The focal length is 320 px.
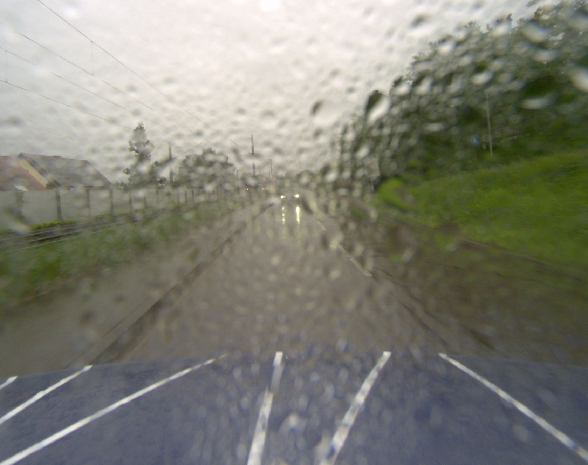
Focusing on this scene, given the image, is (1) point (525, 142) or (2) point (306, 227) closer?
(2) point (306, 227)

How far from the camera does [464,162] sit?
28164 millimetres

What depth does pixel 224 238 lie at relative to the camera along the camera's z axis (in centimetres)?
1018

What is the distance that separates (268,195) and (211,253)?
3844cm

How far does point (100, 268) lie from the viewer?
247 inches

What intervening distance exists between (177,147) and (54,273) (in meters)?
33.7

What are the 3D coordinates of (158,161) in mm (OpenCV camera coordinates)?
(-21038, -10992, 47141)

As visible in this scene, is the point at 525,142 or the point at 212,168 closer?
the point at 525,142

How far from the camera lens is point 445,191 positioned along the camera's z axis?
11.1 metres

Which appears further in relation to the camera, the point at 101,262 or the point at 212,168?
the point at 212,168

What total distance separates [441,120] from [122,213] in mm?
28154

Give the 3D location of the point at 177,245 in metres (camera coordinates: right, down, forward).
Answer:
(-3.48, 0.35, 9.35)

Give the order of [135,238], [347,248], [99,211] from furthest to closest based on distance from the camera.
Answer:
[99,211]
[347,248]
[135,238]

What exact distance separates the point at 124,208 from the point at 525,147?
28.1 metres

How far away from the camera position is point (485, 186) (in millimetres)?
10968

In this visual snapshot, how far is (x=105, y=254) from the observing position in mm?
6305

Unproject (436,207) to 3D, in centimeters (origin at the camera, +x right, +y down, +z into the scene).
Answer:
(507, -94, 1171)

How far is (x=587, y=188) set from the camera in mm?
8494

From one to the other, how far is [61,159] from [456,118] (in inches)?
1824

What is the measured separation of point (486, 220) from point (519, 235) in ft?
5.65

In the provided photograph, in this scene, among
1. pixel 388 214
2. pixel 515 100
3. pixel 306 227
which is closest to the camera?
pixel 306 227

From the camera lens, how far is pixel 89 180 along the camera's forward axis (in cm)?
4128

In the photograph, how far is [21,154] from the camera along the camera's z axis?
3485 cm
